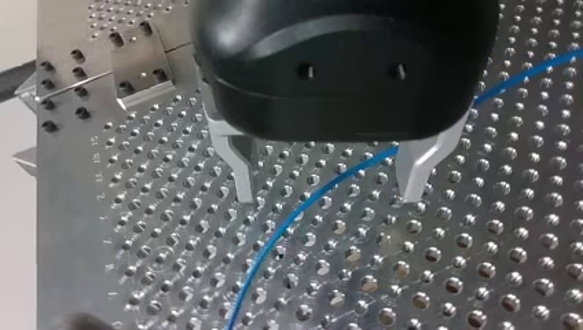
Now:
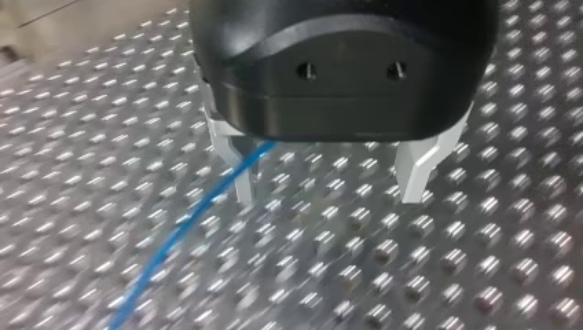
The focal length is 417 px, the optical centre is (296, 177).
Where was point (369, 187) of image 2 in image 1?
[442, 231]
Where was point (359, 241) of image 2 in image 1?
[428, 274]
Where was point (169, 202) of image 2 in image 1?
[278, 216]
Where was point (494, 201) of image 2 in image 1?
[551, 261]
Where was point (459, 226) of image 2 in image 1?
[517, 277]
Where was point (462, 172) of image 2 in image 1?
[527, 232]
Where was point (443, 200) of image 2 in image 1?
[506, 252]
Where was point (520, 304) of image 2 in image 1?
out of view
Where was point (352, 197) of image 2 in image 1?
[427, 237]
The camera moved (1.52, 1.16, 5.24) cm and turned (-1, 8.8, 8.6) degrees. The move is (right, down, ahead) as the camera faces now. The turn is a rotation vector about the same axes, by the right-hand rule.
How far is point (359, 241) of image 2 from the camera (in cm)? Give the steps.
Same point in image 1: (428, 274)
Lens distortion: small
Corrected for the turn = (428, 274) rotated by (1, -8.8, -8.6) degrees = (372, 248)
Parallax in x = 372 - 359 = 13 px
Pixels from centre = 372 - 296 = 76 px
Depth = (focal length × move right - pixels from centre × move ahead) / parallax = (417 × 1.52 - 76 × 5.24) / 13 = (633.84 - 398.24) / 13 = 235.6 / 13 = 18.1 cm
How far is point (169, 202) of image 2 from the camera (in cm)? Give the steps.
Same point in image 1: (278, 216)
Lens distortion: small
Corrected for the turn = (278, 216) rotated by (1, -8.8, -8.6) degrees = (219, 216)
Parallax in x = 219 - 169 = 50 px
Pixels from centre = 219 - 296 = -77 px
Depth = (focal length × move right - pixels from centre × move ahead) / parallax = (417 × 1.52 - (-77) × 5.24) / 50 = (633.84 - (-403.48)) / 50 = 1037.32 / 50 = 20.7 cm
